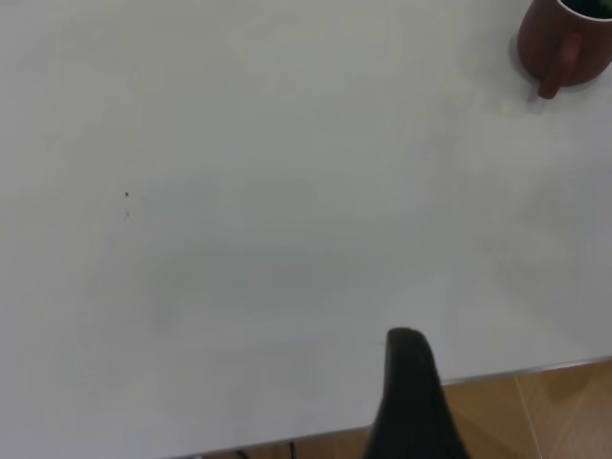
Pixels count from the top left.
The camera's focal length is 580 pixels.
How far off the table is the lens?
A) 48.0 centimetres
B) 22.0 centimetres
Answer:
A
